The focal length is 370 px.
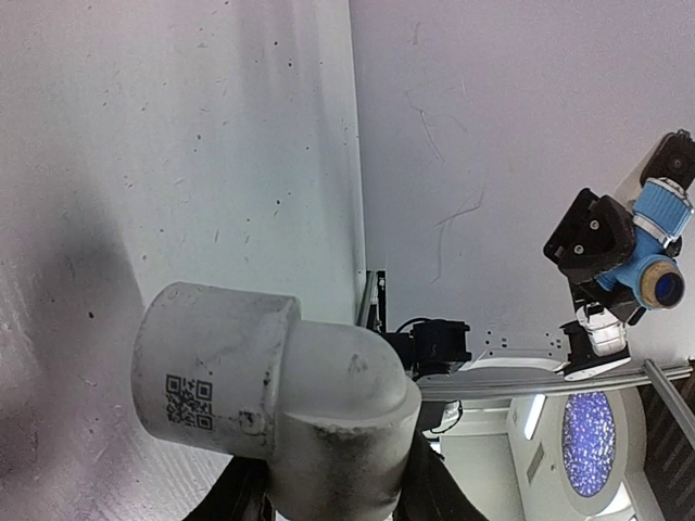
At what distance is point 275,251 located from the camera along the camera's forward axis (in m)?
0.210

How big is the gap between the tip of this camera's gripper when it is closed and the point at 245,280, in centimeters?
9.6

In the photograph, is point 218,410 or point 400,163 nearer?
point 218,410

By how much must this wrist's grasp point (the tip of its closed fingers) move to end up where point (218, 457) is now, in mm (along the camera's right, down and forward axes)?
(-50, 32, 38)

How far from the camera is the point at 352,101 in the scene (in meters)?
0.538

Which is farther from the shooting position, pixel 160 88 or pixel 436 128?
pixel 436 128

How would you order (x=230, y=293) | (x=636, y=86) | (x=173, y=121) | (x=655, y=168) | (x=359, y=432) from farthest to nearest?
(x=636, y=86)
(x=655, y=168)
(x=173, y=121)
(x=230, y=293)
(x=359, y=432)

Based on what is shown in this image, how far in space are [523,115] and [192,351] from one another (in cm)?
66.8

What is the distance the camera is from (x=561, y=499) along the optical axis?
295.3cm

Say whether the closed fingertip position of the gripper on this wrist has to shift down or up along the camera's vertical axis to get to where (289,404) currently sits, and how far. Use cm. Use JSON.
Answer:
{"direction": "up", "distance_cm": 2.4}

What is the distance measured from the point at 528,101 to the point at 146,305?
2.187 feet

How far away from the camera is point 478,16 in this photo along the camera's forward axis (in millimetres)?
515

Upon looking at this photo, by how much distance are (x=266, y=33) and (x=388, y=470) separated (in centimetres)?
21.7

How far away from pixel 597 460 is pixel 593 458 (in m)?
0.073

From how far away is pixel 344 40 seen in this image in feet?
1.545

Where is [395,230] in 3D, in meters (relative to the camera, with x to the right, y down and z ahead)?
(0.107, -0.044, 0.685)

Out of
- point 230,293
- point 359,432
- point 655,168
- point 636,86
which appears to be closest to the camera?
point 359,432

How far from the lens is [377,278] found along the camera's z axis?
2.295 feet

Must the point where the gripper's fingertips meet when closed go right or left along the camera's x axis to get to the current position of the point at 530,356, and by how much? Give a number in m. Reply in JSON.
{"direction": "right", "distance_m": 0.304}

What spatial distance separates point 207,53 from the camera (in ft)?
0.416

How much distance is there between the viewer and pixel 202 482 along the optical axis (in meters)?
0.117

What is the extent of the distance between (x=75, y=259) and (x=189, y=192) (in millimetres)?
56

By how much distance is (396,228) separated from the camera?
68.4 centimetres

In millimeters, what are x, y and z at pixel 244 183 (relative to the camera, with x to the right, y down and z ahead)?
(-44, -33, 168)

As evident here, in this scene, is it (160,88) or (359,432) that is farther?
(160,88)

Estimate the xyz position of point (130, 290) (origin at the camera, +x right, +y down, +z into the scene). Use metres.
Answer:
(-0.057, 0.010, 0.091)

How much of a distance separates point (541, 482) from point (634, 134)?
15.755 feet
